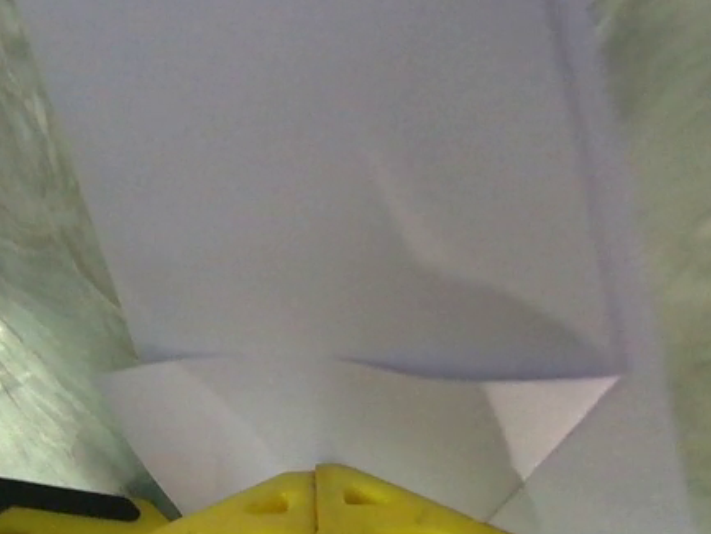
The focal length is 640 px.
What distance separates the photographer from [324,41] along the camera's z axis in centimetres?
6.8

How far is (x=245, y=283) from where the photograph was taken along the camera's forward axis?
94mm

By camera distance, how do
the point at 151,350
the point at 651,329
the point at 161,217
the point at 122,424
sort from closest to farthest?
the point at 651,329, the point at 161,217, the point at 151,350, the point at 122,424

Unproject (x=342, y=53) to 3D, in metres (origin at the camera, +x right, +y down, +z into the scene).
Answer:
(-0.001, -0.022, 0.067)

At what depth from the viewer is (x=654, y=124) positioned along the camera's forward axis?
0.05 meters

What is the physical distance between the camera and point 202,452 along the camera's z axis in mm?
122

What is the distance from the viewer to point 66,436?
0.20 metres

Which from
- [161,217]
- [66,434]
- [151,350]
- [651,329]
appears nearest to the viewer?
[651,329]

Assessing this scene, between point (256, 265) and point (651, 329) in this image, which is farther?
point (256, 265)

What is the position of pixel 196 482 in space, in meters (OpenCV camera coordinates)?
(-0.032, 0.044, 0.128)

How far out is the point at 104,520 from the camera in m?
0.13

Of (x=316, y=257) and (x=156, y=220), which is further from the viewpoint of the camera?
(x=156, y=220)

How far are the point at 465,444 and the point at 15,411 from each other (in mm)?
225

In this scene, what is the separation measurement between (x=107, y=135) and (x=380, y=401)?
70 mm

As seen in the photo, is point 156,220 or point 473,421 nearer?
point 473,421

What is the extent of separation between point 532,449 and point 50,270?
5.24 inches

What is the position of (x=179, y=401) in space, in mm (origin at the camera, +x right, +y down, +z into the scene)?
(-34, 26, 122)

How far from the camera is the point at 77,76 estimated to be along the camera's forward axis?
0.370 feet

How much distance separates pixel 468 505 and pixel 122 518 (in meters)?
0.09

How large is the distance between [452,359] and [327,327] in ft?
0.07

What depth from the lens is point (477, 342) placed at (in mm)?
67

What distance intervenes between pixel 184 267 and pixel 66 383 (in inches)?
3.73

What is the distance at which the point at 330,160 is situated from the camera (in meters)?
0.07
